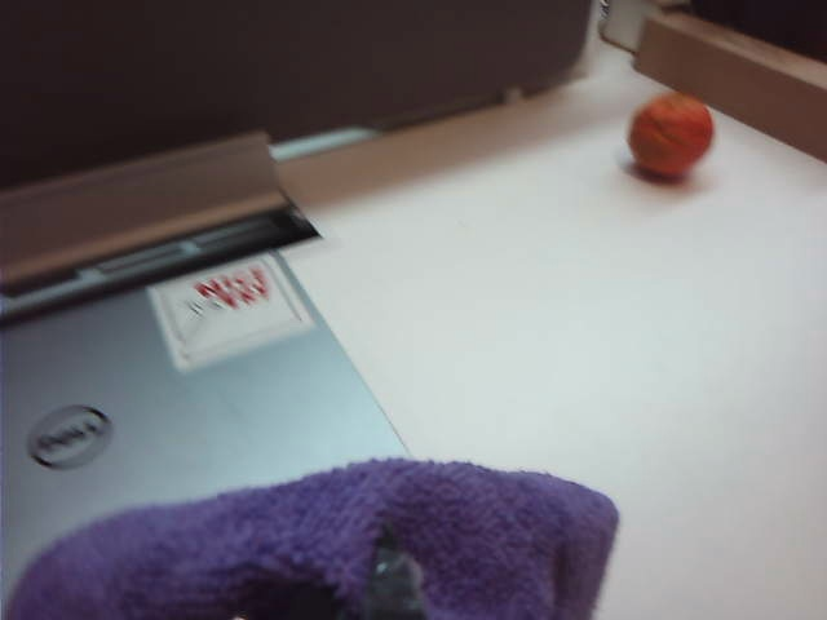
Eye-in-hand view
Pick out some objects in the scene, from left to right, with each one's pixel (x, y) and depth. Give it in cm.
- black monitor: [84, 84], 45.3 cm
- silver Dell laptop: [158, 341], 38.5 cm
- orange fruit: [671, 132], 54.8 cm

